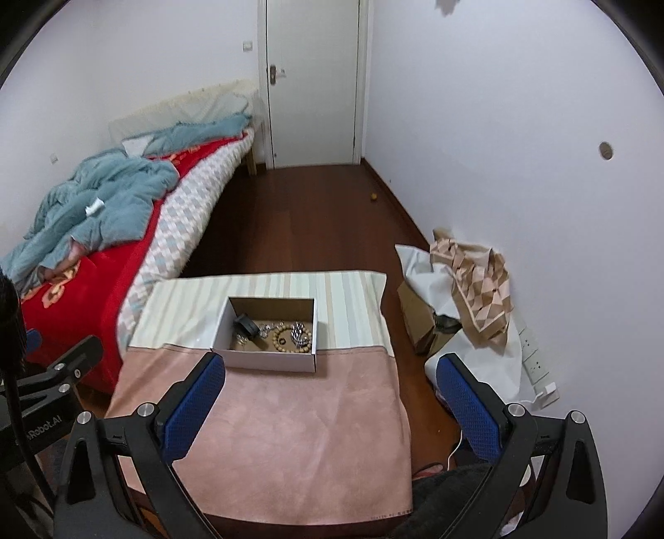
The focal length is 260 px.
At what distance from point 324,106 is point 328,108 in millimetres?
46

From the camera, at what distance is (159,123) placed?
5.248 feet

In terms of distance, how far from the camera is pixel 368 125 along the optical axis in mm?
2000

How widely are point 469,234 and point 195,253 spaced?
144.7cm

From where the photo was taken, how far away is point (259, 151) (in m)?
2.161

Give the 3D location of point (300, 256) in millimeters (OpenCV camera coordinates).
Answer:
(-159, -139, 1366)

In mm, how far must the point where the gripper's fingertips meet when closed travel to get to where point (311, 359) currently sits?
295

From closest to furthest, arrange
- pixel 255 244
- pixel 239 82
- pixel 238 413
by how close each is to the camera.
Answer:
pixel 238 413, pixel 255 244, pixel 239 82

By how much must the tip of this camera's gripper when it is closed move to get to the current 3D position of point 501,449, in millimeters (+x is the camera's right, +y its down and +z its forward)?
(53, 17, -75)

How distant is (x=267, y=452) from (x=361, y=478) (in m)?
0.156

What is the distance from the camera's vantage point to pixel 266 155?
7.223 ft

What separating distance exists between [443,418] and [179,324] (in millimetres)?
884

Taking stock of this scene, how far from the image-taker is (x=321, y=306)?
0.556m

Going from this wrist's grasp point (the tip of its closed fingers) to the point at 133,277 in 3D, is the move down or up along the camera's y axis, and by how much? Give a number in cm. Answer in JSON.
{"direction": "up", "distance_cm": 4.8}

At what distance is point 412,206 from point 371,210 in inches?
13.41

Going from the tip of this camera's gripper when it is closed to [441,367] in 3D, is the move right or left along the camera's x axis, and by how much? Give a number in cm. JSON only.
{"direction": "right", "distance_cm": 5.1}

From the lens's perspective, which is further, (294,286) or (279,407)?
(294,286)

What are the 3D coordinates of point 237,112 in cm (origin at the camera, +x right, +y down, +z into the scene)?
(-77.4, -142.1, 170.1)

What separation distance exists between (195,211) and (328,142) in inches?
70.53

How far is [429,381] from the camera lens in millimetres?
869

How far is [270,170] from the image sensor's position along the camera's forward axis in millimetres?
2271

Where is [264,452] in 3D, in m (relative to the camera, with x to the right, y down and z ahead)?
(-0.105, 0.275, 0.337)

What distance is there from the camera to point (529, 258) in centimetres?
62.3

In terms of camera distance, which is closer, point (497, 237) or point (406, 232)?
point (497, 237)

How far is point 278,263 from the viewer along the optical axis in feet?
4.351

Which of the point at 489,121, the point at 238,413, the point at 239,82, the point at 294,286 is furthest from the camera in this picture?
the point at 239,82

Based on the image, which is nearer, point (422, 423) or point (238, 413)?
point (238, 413)
